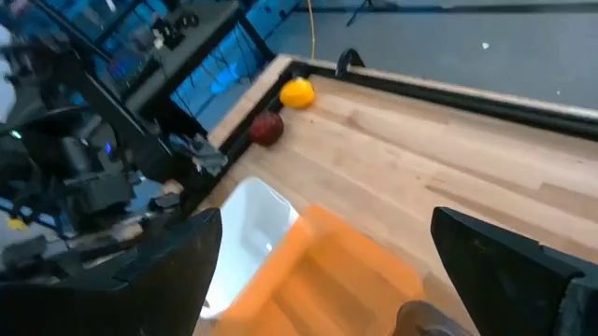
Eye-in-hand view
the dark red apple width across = 62 mm
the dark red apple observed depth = 629 mm
